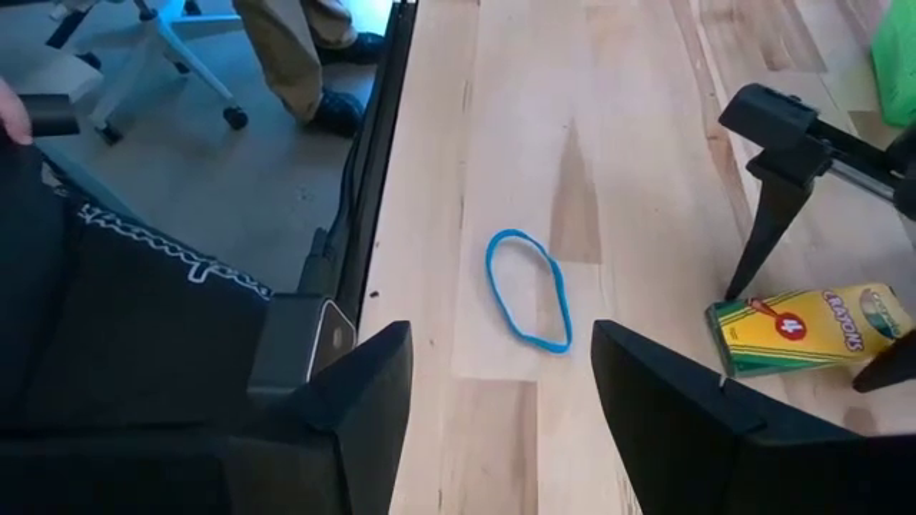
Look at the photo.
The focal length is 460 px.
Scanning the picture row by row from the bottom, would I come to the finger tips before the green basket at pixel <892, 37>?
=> Yes.
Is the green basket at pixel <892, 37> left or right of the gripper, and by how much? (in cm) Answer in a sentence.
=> Taken left-right from the claw, the green basket at pixel <892, 37> is located 28.7 cm right.
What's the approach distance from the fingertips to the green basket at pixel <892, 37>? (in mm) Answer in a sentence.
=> Measured along the approach axis, the fingertips are short of the green basket at pixel <892, 37> by 261 mm.
